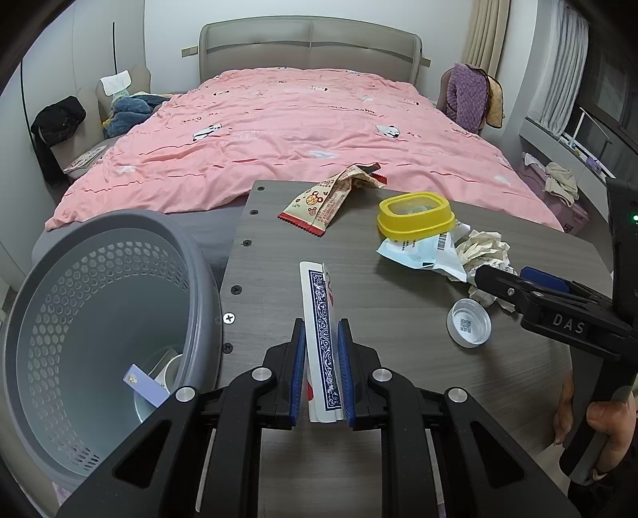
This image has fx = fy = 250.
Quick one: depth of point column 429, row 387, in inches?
5.6
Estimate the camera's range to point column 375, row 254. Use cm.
21.0
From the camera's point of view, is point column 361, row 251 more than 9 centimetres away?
Yes
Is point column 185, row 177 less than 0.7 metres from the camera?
Yes
